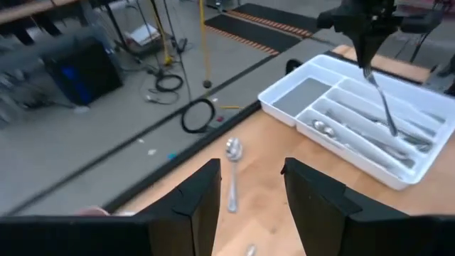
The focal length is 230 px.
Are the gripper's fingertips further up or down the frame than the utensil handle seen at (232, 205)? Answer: Up.
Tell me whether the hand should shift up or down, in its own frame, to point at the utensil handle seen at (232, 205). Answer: Down.
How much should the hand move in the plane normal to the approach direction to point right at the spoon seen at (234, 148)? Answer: Right 0.1 centimeters, down 17.0 centimeters.
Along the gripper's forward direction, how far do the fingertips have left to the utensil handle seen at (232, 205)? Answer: Approximately 28.3 centimeters.
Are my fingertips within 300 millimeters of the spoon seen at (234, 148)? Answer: No.
